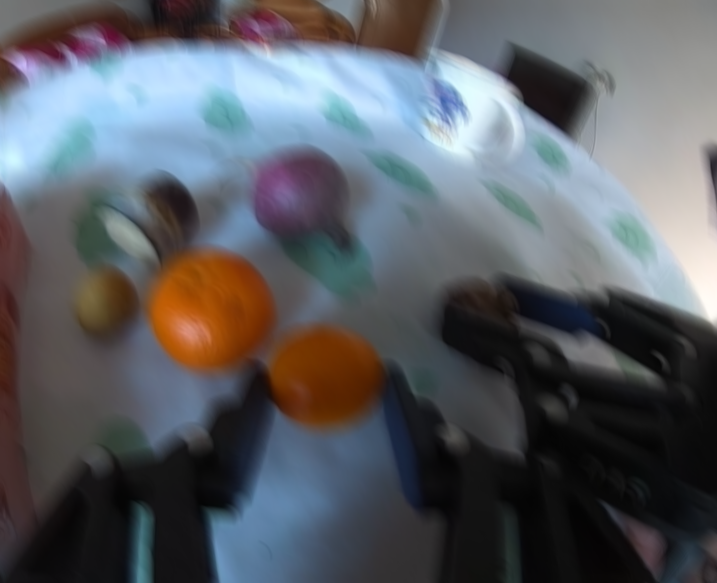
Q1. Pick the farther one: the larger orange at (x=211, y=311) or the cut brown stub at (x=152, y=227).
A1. The cut brown stub

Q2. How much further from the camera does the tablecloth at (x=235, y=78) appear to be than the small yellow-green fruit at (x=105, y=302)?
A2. Approximately 16.1 centimetres

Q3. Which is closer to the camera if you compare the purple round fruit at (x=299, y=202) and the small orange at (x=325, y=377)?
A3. The small orange

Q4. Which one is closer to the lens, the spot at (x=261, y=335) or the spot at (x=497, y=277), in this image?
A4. The spot at (x=261, y=335)

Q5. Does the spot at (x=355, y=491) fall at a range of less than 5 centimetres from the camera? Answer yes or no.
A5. No

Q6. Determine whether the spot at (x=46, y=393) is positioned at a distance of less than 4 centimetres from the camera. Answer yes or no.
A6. No

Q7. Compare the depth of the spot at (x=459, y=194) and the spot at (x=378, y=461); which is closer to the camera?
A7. The spot at (x=378, y=461)

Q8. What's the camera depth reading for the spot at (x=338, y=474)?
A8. Approximately 10.9 centimetres

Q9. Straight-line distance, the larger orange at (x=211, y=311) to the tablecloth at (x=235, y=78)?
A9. Approximately 27.8 centimetres

